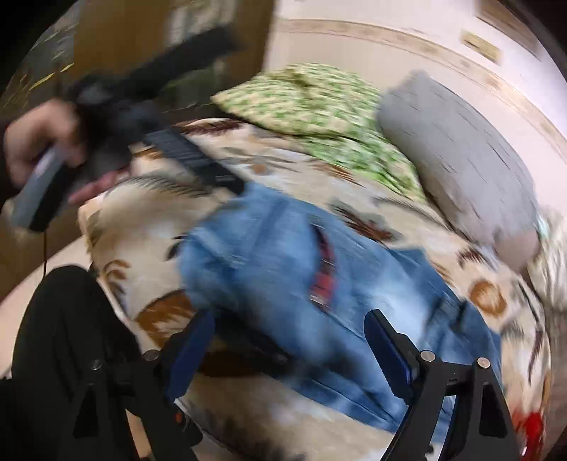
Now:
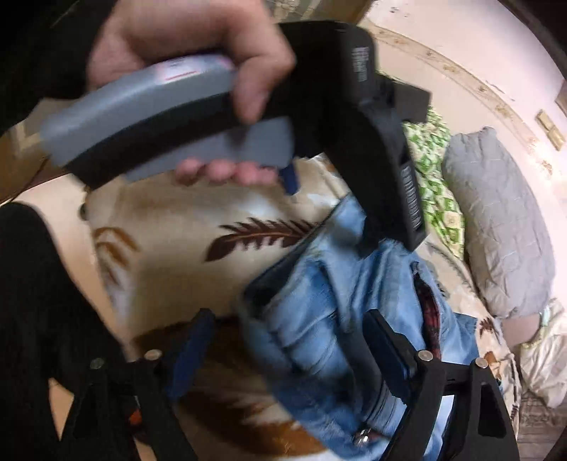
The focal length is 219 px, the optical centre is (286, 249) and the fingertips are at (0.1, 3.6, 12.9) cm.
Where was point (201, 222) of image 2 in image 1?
[158, 239]
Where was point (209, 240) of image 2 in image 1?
[167, 248]
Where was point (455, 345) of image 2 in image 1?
[394, 277]
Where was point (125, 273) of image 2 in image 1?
[125, 283]
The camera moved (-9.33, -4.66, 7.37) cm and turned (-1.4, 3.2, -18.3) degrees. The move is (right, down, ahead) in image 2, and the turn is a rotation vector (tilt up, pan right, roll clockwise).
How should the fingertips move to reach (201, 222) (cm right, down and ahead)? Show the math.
In image 1: (158, 239)
Lens distortion: too large to triangulate
Estimated depth ≈ 16.5 cm
Right of the camera ≈ -6.9 cm
Down from the camera ≈ -2.2 cm
From the fingertips = (right, down, depth) − fingertips = (-6.9, -2.2, 16.5) − (0.1, 3.6, 12.9) = (-7.0, -5.8, 3.6) cm
Would the fingertips close on that exact spot? no
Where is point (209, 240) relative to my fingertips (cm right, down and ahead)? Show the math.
In image 1: (167, 248)
Lens distortion: too large to triangulate
Estimated depth ≈ 16.0 cm
Right of the camera ≈ -5.9 cm
Down from the camera ≈ -0.7 cm
From the fingertips = (right, down, depth) − fingertips = (-5.9, -0.7, 16.0) − (0.1, 3.6, 12.9) = (-6.0, -4.3, 3.1) cm
Would the fingertips close on that exact spot? no
